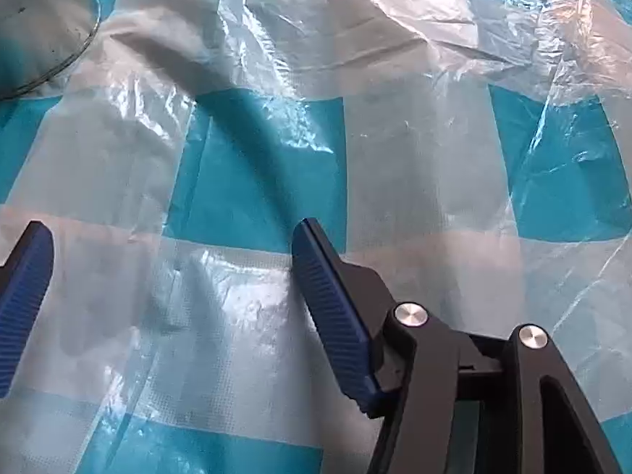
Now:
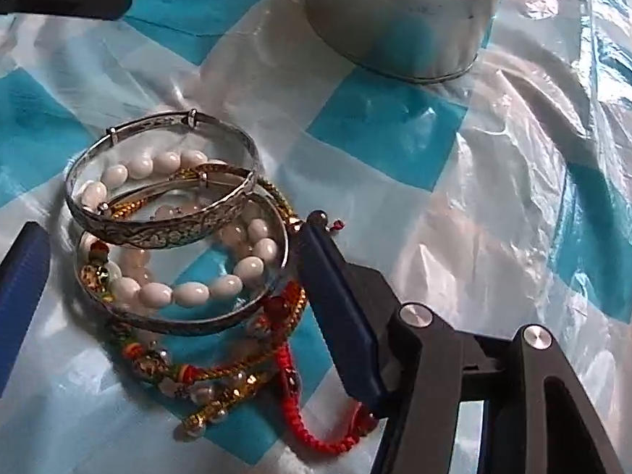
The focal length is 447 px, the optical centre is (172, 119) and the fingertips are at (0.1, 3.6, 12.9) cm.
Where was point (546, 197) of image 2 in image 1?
[157, 153]
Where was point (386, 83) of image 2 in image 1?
out of view
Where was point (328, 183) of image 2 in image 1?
out of view
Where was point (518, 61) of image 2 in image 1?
[139, 14]
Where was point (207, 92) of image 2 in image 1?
out of view
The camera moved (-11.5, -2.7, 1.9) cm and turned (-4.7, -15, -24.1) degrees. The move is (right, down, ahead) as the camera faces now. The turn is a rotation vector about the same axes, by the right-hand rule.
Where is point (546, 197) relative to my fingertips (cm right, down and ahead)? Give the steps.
In image 1: (157, 153)
Lens distortion: too large to triangulate
Estimated depth ≈ 12.7 cm
Right of the camera ≈ 14.7 cm
Down from the camera ≈ 3.1 cm
From the fingertips = (right, down, depth) - fingertips = (14.7, 3.1, 12.7) - (0.1, 3.6, 12.9) = (14.6, -0.5, -0.2) cm
Between the fingers? no
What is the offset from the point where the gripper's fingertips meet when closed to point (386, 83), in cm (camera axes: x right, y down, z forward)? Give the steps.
In image 1: out of view, so can't triangulate
Estimated depth ≈ 17.6 cm
Right of the camera ≈ 9.2 cm
Down from the camera ≈ -1.5 cm
From the fingertips = (right, down, depth) - fingertips = (9.2, -1.5, 17.6) - (0.1, 3.6, 12.9) = (9.1, -5.1, 4.7) cm
Between the fingers? no
